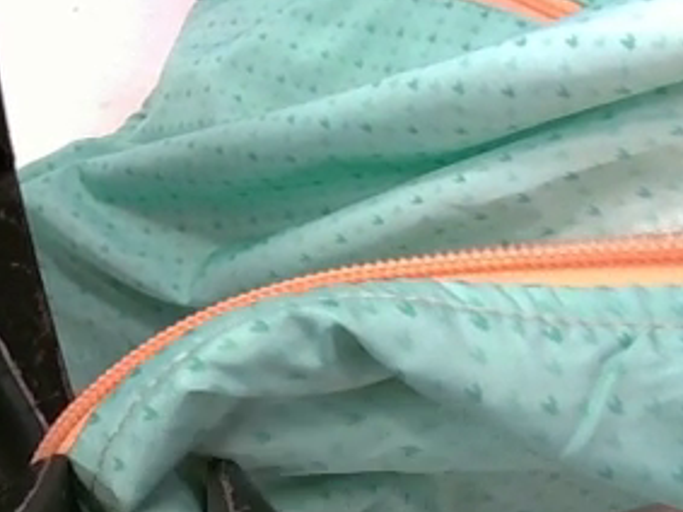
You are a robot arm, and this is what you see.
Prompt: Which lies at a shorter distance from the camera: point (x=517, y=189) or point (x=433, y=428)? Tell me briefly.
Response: Point (x=433, y=428) is in front.

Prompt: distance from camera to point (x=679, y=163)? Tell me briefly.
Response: Roughly 177 mm from the viewpoint.

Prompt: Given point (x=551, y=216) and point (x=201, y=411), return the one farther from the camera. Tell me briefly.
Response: Point (x=551, y=216) sits farther back.

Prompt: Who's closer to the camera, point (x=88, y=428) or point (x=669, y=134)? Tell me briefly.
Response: Point (x=88, y=428) is in front.

